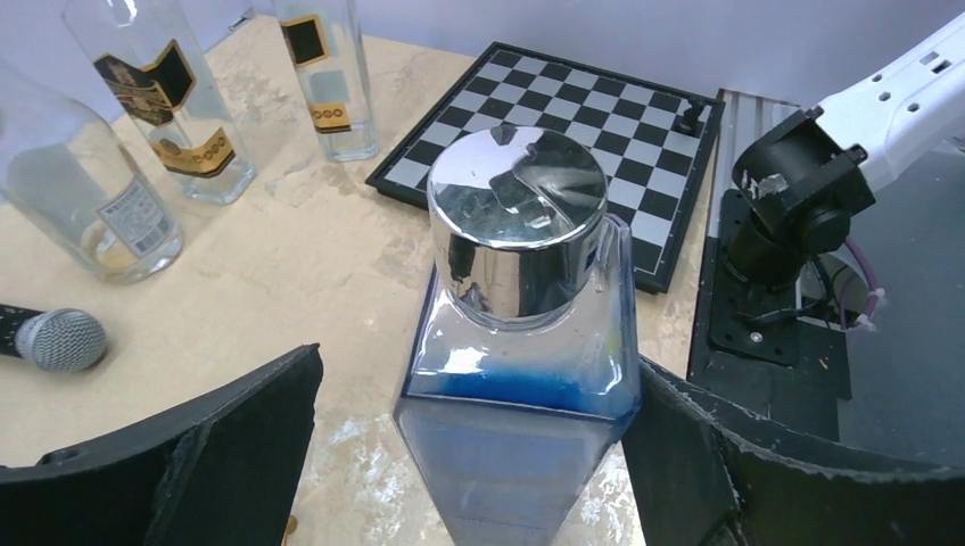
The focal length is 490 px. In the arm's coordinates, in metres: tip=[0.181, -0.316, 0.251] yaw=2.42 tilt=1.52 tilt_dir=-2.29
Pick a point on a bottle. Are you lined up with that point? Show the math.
Bottle: pixel (517, 403)
Where the gripper would land if lowered vertically: (463, 357)
Error right in the picture: about 0.013 m
Error up in the picture: about -0.033 m
Picture right, in the arm's axes = (cos(yaw), sin(yaw)) = (cos(2.42), sin(2.42)) = (-0.751, 0.661)
Picture up, in the arm's axes = (-sin(yaw), cos(yaw)) = (-0.661, -0.751)
Move = error right * picture right + error up * picture up = 0.013 * (-0.751, 0.661) + (-0.033) * (-0.661, -0.751) = (0.012, 0.033) m
Goal = tip + move = (0.181, -0.316) + (0.012, 0.033) = (0.193, -0.283) m
Length of the move = sqrt(0.012^2 + 0.033^2) = 0.035 m
Lined up (within 0.02 m)? 0.035 >= 0.02, so no
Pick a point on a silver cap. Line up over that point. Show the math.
Silver cap: pixel (517, 181)
Where the gripper would land if lowered vertically: (463, 357)
Error right in the picture: about 0.014 m
Error up in the picture: about -0.004 m
Picture right, in the arm's axes = (cos(yaw), sin(yaw)) = (cos(2.42), sin(2.42)) = (-0.751, 0.661)
Picture up, in the arm's axes = (-sin(yaw), cos(yaw)) = (-0.661, -0.751)
Move = error right * picture right + error up * picture up = 0.014 * (-0.751, 0.661) + (-0.004) * (-0.661, -0.751) = (-0.008, 0.012) m
Goal = tip + move = (0.181, -0.316) + (-0.008, 0.012) = (0.173, -0.304) m
Length of the move = sqrt((-0.008)^2 + 0.012^2) = 0.014 m
Lined up before moving (within 0.02 m)? 0.014 < 0.02, so yes
